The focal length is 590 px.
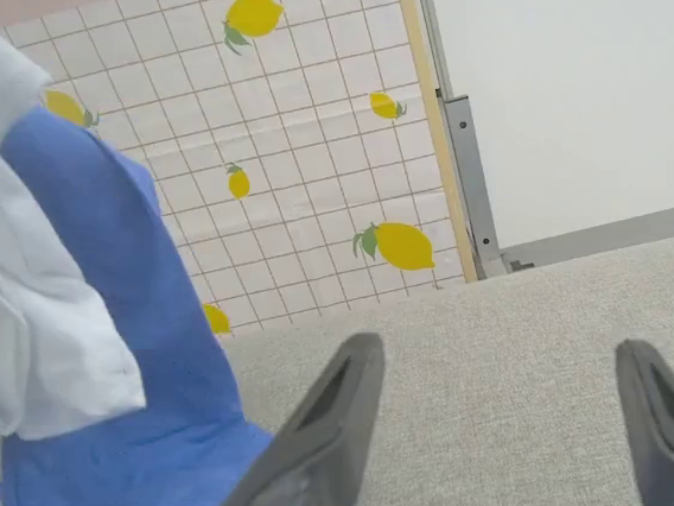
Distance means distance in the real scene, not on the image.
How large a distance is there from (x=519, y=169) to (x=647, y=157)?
9.14 inches

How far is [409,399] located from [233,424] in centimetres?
9.2

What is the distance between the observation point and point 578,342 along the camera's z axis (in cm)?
29.4

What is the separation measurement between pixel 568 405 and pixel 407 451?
3.03 inches

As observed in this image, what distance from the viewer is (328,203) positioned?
2.925 ft

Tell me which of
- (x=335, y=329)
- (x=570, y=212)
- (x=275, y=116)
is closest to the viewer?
(x=335, y=329)

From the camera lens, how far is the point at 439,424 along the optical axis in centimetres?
26.5

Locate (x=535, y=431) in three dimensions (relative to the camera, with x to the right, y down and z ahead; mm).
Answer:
(86, 79, 241)

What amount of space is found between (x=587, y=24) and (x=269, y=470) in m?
0.993

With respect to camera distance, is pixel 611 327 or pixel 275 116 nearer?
pixel 611 327

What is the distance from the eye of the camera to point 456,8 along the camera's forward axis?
0.916 meters

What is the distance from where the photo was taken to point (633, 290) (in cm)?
33.1

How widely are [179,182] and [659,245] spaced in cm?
69.1

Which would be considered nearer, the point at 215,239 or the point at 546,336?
the point at 546,336

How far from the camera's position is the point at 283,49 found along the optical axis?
0.817m

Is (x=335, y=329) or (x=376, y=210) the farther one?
(x=376, y=210)

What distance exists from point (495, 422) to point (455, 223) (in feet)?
2.113

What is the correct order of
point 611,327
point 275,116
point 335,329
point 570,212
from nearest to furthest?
point 611,327, point 335,329, point 275,116, point 570,212

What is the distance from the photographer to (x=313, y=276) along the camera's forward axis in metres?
0.942

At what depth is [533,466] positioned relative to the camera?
0.226m

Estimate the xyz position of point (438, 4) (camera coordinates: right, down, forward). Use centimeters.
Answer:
(15.7, -38.2, 91.7)

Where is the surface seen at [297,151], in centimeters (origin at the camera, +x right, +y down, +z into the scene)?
(-5.0, -14.0, 86.7)

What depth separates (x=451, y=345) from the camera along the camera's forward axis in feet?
1.078
